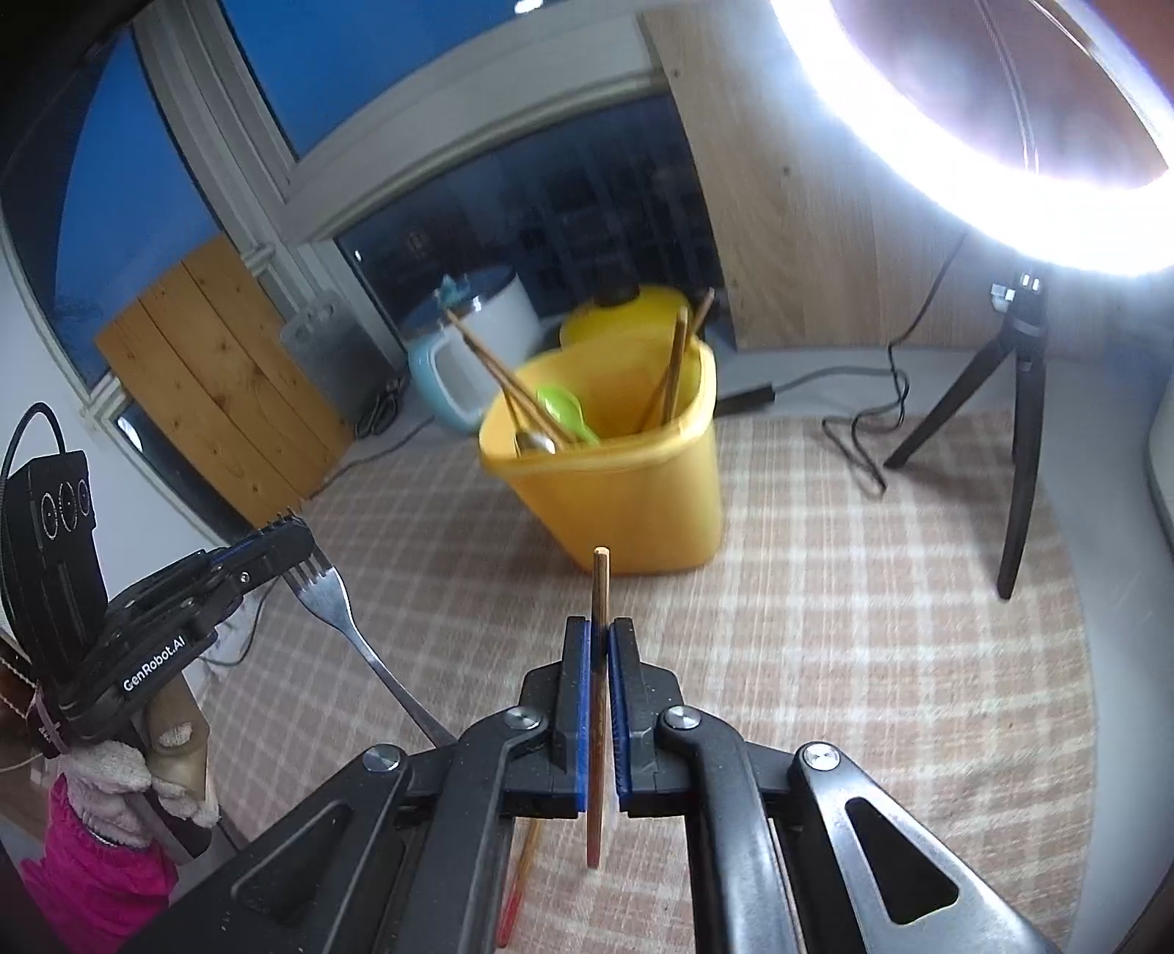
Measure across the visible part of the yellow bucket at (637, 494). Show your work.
Real size ~ 13.6 cm
Edge pixels: (481, 459), (714, 448)
Size in pixels = sqrt((714 - 481)**2 + (459 - 448)**2) = 233 px
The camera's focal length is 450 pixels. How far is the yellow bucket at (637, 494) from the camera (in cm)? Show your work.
Distance from the camera = focal length * real size / size in pixels = 450 * 13.6 / 233 = 26.3 cm
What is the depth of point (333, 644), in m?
0.404
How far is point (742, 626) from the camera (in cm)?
28.6
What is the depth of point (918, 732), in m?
0.193
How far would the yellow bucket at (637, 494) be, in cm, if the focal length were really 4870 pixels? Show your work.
Distance from the camera = focal length * real size / size in pixels = 4870 * 13.6 / 233 = 284.3 cm
